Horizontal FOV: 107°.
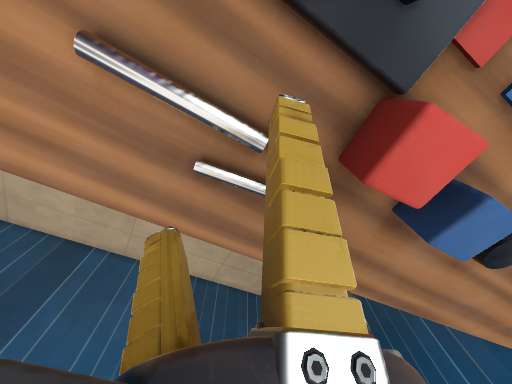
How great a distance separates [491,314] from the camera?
33.2 centimetres

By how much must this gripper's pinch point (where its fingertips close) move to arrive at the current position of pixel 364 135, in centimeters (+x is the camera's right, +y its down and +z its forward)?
(8.5, -5.8, 0.6)

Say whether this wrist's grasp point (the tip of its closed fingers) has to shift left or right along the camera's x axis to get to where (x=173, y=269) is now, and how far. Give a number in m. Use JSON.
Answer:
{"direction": "left", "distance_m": 0.044}

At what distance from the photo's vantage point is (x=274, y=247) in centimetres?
4.9

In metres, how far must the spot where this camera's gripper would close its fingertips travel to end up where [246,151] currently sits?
0.06

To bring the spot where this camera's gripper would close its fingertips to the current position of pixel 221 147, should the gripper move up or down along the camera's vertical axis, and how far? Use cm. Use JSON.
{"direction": "up", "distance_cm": 5.3}

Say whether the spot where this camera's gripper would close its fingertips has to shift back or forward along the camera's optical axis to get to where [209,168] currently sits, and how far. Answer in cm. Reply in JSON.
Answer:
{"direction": "forward", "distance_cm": 1.9}

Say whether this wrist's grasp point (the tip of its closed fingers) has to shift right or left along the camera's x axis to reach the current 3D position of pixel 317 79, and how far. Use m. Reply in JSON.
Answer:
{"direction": "right", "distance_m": 0.047}

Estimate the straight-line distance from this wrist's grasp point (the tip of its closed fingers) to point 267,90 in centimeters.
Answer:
9.1

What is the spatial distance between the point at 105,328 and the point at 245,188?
1364 millimetres

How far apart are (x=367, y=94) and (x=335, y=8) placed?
0.06 m

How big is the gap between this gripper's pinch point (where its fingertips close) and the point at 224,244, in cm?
9.8

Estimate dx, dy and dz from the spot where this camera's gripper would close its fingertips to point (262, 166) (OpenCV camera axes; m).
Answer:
(0.007, -0.038, 0.031)

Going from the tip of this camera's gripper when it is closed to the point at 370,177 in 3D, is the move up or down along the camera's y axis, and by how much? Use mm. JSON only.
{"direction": "up", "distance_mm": 24}

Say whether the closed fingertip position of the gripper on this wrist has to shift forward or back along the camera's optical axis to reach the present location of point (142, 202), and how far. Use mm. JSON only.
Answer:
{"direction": "forward", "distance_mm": 46}

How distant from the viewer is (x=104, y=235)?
1.24m

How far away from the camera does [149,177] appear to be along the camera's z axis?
173mm

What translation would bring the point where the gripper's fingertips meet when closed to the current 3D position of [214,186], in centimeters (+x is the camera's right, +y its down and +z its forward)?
(-3.8, -2.0, 4.0)

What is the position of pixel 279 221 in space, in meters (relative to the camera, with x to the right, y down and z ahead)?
(0.006, 0.008, 0.049)

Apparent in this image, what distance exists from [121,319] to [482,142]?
4.944ft
